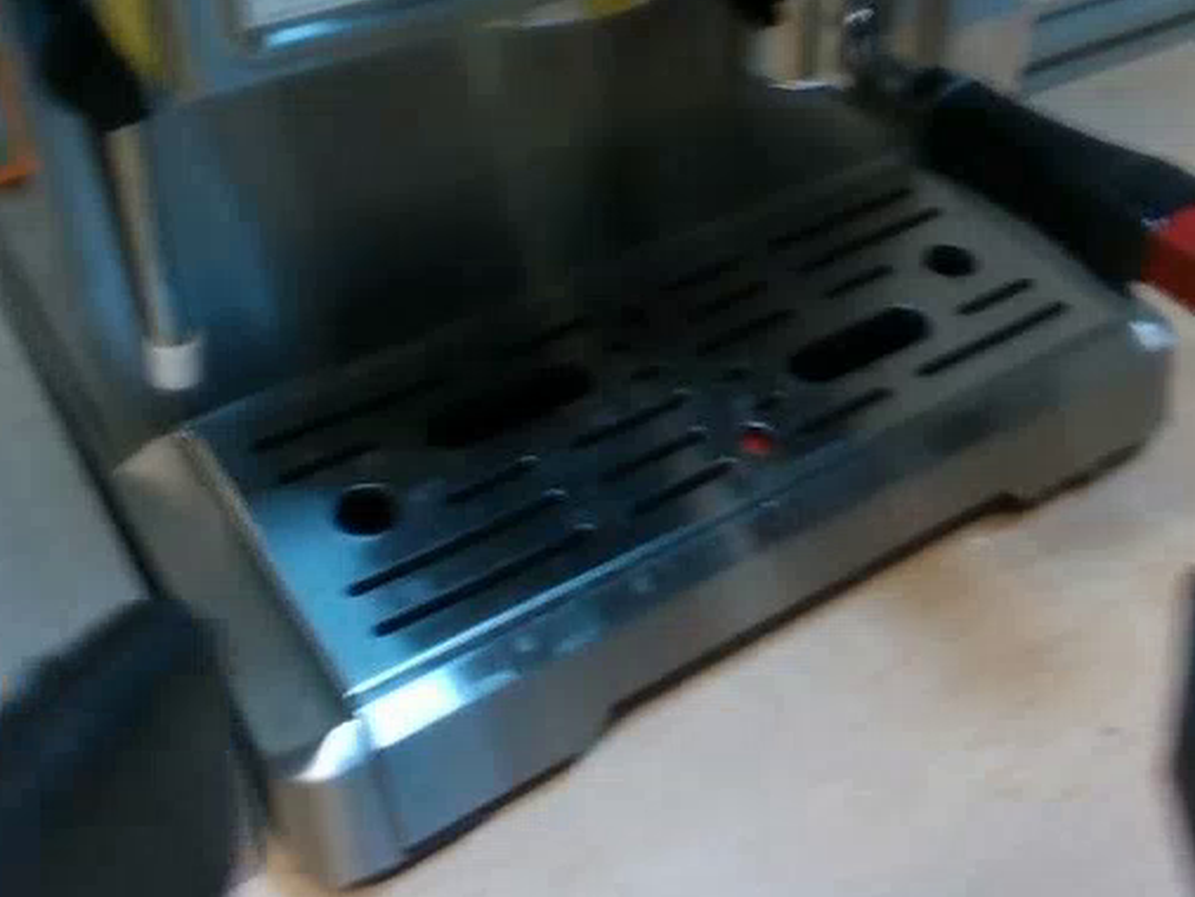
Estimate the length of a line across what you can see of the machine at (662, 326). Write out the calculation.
Real span ≈ 37.2 cm
Opposite edges: (15, 326), (1167, 326)
Span in the image = 1167 - 15 = 1152 px
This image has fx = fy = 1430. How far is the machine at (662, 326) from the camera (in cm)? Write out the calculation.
Depth = focal length * real span / span in the image = 1430 * 37.2 / 1152 = 46.2 cm
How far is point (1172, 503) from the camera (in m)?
0.49
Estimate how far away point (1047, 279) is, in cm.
49.1
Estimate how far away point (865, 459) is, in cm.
42.4
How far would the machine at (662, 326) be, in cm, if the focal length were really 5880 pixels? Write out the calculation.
Depth = focal length * real span / span in the image = 5880 * 37.2 / 1152 = 189.9 cm
